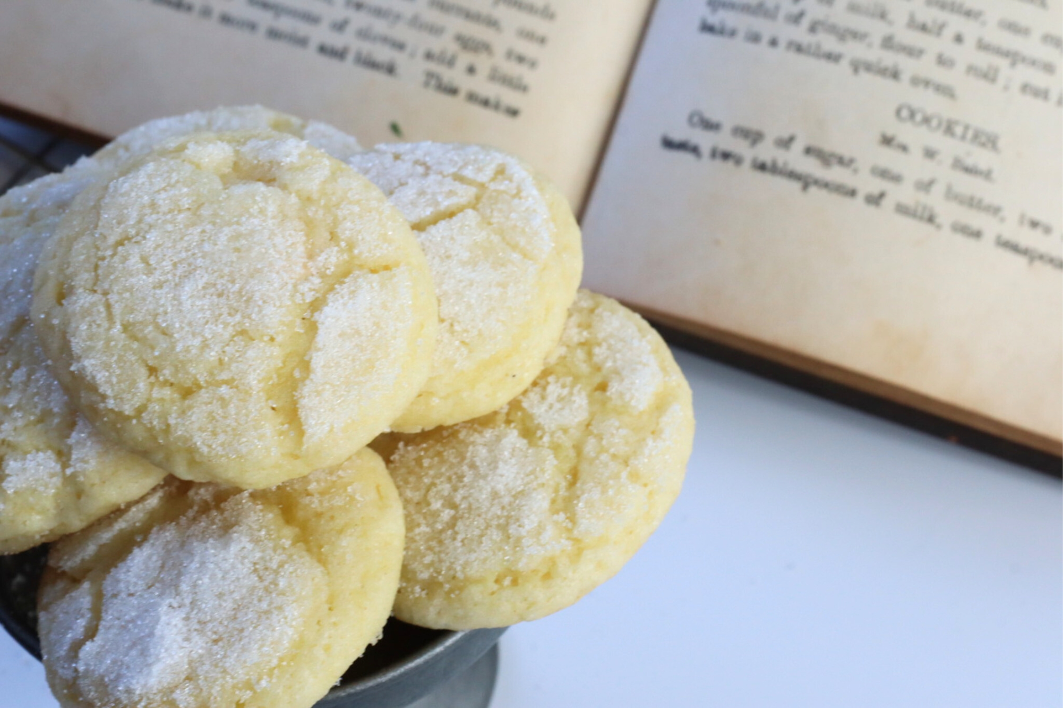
the depth at the round cookie at <237, 307>? Round it.
=> 16 centimetres
Is the point at <364, 424> less than 9.6 centimetres out from the lens? Reply YES or NO.
=> NO
How far does the camera sit from the point at <152, 518>? Round it.
=> 18 centimetres
11 centimetres — is the point at <312, 206> closer than that to the camera? Reply YES or NO.
=> NO
Compute the norm of the vector from the round cookie at <237, 307> to the point at <312, 206>. Round it.
=> 2 centimetres
